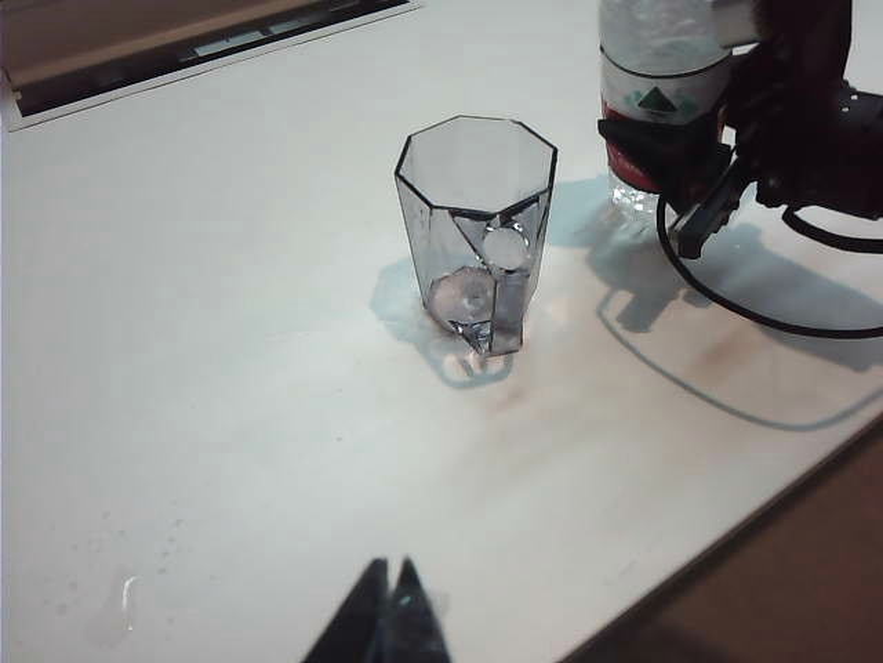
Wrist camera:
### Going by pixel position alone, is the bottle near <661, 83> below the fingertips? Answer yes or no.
No

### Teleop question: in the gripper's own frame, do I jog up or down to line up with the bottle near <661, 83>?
Up

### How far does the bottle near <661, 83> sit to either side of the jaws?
Right: 11.2cm

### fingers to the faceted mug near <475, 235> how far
About 20.6cm

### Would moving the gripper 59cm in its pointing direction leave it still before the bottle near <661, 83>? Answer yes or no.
No

